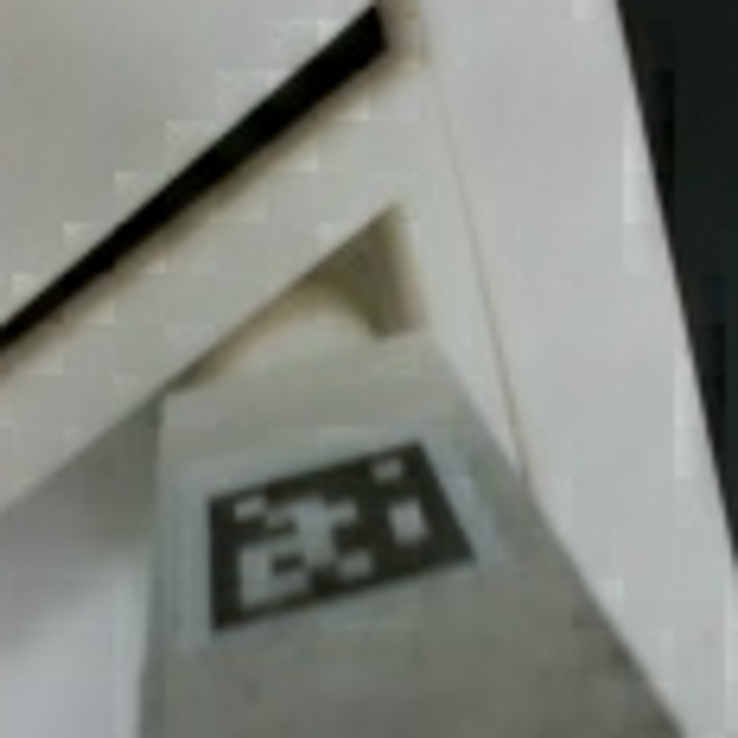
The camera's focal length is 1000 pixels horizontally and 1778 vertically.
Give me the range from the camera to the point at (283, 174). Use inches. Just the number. 4.4
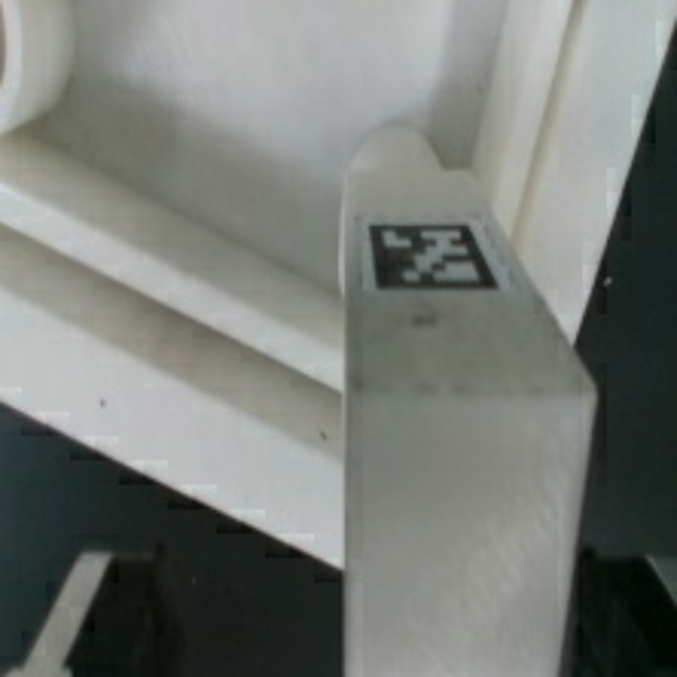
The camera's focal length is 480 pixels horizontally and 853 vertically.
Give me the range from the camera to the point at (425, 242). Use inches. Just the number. 3.5
